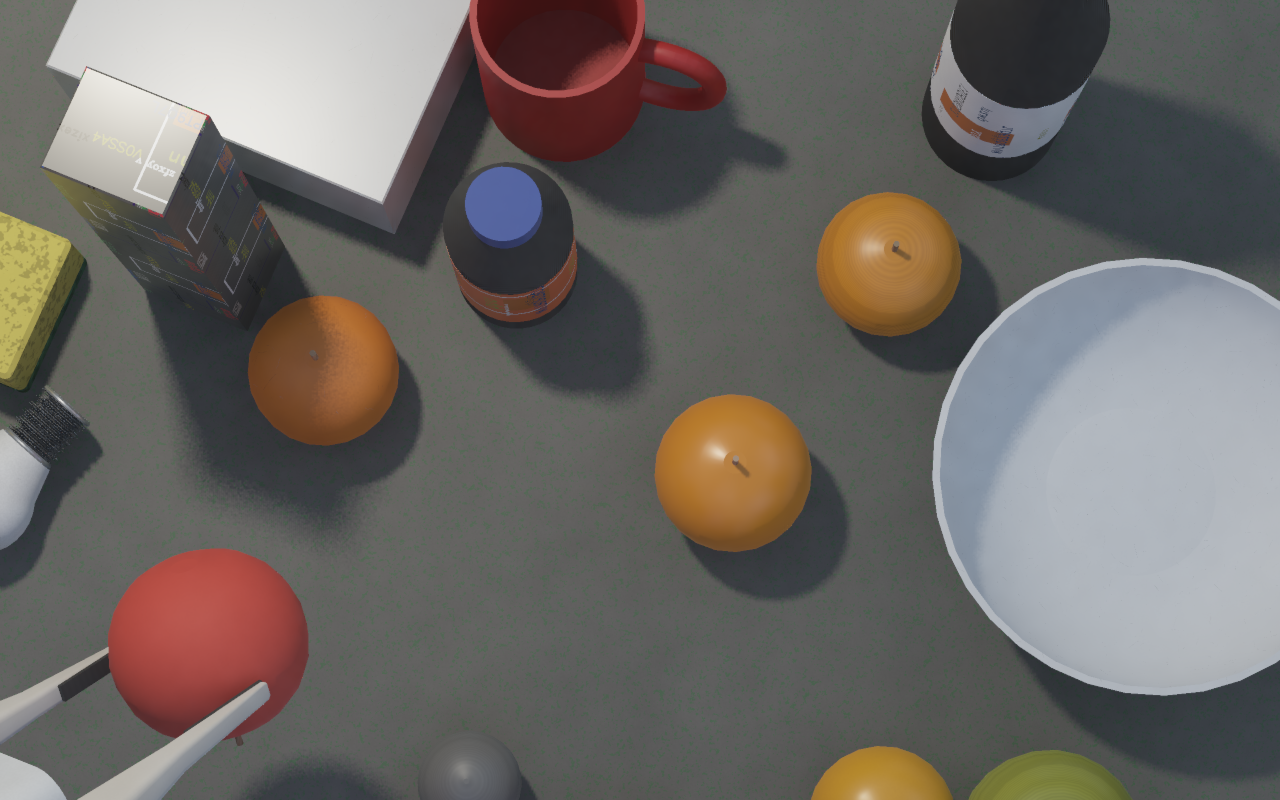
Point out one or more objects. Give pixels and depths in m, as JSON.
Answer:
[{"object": "mug", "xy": [573, 60], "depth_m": 1.210}, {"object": "box", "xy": [164, 197], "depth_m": 0.987}]

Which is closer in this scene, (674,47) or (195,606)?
(195,606)

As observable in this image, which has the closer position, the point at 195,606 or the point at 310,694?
the point at 195,606

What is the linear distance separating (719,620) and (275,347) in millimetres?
220

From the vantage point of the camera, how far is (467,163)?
3.958 ft

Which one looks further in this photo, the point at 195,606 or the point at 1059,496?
the point at 1059,496

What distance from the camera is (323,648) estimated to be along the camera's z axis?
3.839 ft

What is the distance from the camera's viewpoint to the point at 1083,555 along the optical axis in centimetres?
117.2

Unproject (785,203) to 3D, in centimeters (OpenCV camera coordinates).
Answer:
(6.3, -8.6, 120.3)

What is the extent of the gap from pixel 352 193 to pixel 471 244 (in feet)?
0.251

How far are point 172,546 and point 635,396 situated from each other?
20.8cm

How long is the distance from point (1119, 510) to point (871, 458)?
108 mm

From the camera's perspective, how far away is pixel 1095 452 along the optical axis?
3.870 feet

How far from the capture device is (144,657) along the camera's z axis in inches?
39.21

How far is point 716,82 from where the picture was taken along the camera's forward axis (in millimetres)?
1137

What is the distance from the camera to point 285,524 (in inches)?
46.43

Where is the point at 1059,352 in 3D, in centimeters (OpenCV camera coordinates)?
(17.9, -2.0, 117.4)

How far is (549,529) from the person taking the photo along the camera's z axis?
1.179 m
